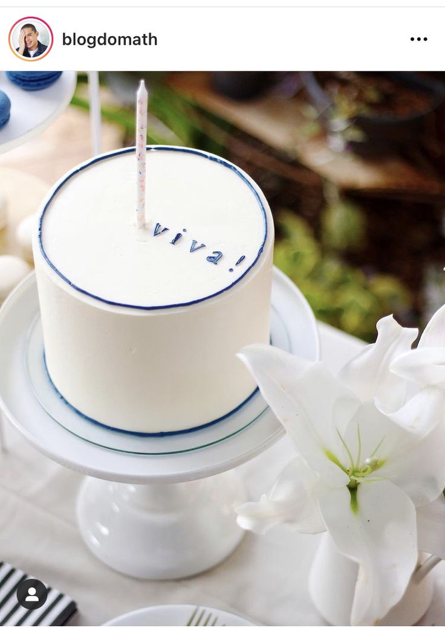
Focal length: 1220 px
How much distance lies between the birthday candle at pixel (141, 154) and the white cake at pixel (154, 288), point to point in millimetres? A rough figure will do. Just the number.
82
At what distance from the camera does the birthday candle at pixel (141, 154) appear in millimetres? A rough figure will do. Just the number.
737
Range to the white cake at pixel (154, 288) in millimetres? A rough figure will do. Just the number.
729
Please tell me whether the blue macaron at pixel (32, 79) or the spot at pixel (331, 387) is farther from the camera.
blue macaron at pixel (32, 79)
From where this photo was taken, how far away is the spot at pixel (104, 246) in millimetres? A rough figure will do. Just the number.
751
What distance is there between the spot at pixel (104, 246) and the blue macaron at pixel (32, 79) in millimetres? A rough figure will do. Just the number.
209
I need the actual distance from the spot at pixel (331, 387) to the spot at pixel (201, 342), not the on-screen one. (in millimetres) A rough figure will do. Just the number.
85
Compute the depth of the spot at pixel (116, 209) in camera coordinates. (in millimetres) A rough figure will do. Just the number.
770
